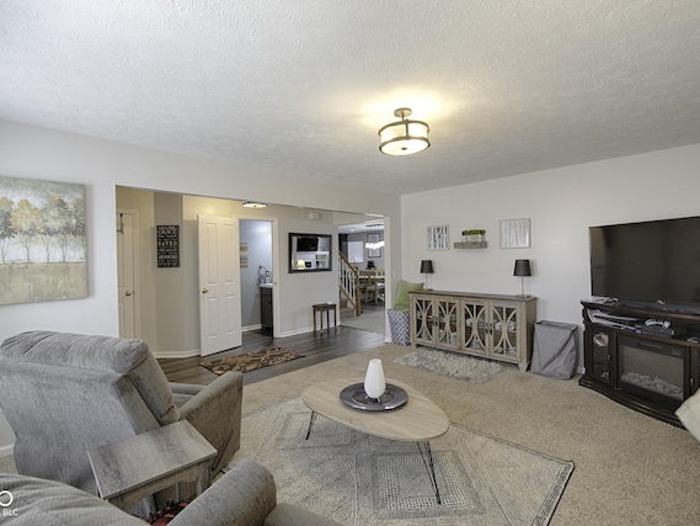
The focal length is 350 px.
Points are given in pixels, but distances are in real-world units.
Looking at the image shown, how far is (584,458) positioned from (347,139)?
2941 millimetres

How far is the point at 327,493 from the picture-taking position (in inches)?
81.3

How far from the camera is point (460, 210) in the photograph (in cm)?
507

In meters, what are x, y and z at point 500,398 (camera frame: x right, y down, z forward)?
(1.44, 1.30, 3.33)

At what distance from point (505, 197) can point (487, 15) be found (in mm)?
3446

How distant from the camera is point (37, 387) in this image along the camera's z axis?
1.63 m

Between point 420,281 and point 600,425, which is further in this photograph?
point 420,281

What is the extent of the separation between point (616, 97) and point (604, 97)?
0.08m

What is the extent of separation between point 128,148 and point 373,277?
26.5 feet

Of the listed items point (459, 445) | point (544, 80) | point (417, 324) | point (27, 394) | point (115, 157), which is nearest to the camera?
point (27, 394)

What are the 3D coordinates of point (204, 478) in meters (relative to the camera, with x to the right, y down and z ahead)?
(-0.63, 0.94, 1.53)

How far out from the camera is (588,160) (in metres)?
3.80

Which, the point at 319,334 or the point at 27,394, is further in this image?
the point at 319,334

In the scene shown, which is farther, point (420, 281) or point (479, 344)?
point (420, 281)

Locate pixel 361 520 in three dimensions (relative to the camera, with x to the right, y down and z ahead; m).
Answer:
(0.06, 1.36, 1.85)

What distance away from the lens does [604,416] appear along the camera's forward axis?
2911 millimetres

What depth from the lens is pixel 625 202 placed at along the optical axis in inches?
143

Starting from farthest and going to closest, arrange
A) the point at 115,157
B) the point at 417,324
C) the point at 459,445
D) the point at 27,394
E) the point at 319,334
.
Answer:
the point at 319,334, the point at 417,324, the point at 115,157, the point at 459,445, the point at 27,394

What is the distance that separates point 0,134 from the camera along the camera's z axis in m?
2.51

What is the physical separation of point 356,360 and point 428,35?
3.86 m

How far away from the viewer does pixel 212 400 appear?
6.90 feet

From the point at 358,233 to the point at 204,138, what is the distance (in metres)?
11.0

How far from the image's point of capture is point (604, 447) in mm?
2456
